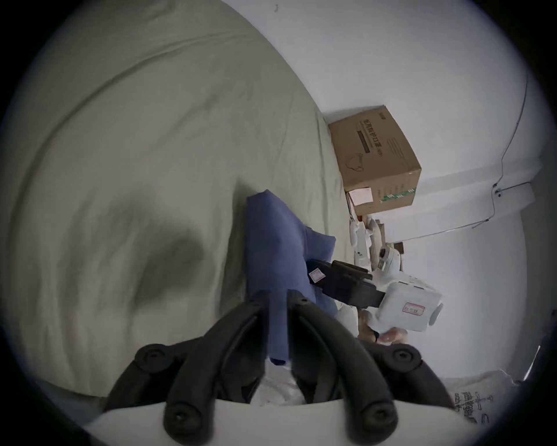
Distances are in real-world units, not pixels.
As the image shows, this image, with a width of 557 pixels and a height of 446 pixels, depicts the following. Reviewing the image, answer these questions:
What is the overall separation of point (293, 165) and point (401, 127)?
4.538ft

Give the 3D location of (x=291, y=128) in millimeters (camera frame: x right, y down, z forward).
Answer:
(30, -234, 363)

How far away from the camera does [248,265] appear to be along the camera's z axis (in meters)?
0.17

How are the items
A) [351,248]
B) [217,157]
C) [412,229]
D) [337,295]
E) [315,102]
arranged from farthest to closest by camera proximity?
[412,229], [315,102], [351,248], [337,295], [217,157]

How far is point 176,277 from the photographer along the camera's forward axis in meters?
0.11

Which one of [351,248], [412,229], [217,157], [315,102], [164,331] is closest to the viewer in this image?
[164,331]

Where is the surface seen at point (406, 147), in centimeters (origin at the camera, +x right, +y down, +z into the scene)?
(76.1, -45.8, 72.4)

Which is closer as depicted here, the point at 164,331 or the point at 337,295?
the point at 164,331

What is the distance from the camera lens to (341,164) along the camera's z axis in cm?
94.9

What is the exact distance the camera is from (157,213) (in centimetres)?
10.2

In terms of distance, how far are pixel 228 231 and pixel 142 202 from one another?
3.38 inches

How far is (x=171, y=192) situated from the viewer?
4.49 inches

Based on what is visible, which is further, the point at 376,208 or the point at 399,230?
the point at 399,230

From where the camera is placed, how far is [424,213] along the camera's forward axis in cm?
225.9

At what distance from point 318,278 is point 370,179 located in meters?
0.82

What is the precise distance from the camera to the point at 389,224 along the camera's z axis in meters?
2.65

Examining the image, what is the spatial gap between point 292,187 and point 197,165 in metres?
0.19

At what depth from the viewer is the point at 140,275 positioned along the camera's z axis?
0.08m

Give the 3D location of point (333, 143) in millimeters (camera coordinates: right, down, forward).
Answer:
(383, -562, 1022)

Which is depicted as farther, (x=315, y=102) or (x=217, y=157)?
(x=315, y=102)

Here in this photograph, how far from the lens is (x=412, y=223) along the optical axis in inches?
93.57

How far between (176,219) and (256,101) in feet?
0.88

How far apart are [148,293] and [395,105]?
1.51m
